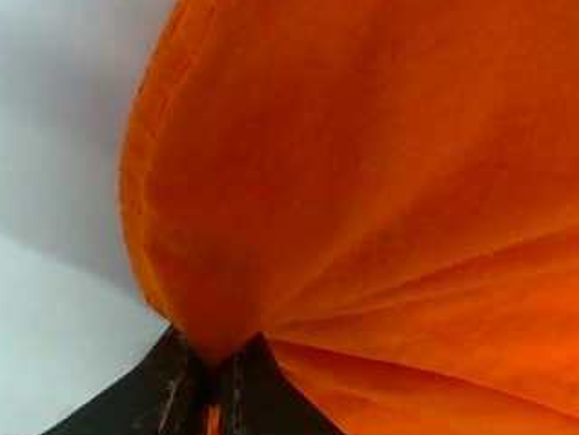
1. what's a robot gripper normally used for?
grabbing and holding things
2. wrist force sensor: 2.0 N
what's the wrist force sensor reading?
the wrist force sensor reads 2.0 N.
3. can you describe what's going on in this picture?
a dark two-fingered gripper is pinching a piece of bright orange fabric near its stitched edge. folds fan out to the right from the spot where it's held. the background on the left is a plain pale surface with a soft shadow on it.
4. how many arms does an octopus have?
an octopus has eight arms.
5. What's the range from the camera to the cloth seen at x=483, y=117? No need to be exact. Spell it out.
one hundred thirty millimetres
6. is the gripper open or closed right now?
it's closed, with its tips pinched together.
